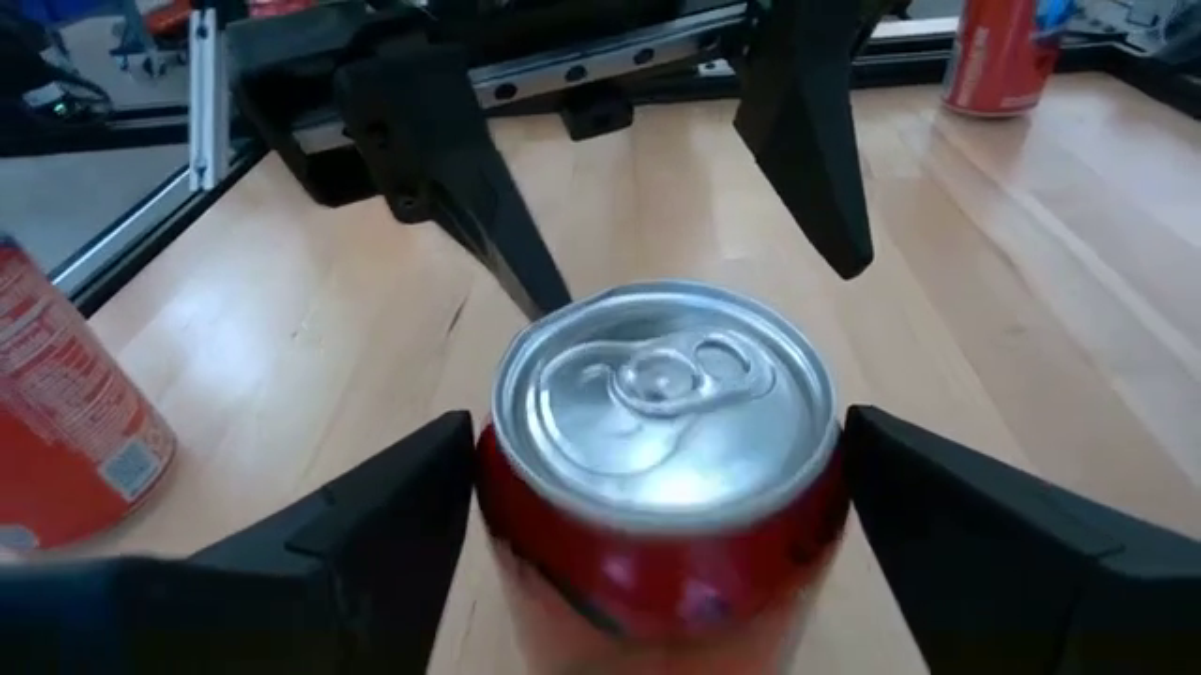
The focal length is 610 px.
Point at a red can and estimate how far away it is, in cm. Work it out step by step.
Pixel: (1016, 77)
Edge pixels: (956, 40), (1054, 66)
Apparent size = sqrt((1054 - 956)^2 + (66 - 40)^2) = 101 px
Actual size: about 6.6 cm
Distance from the camera = focal length * actual size / apparent size = 610 * 6.6 / 101 = 39.9 cm
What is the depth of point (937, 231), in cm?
33.6
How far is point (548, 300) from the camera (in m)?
0.141
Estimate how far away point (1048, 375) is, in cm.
24.9
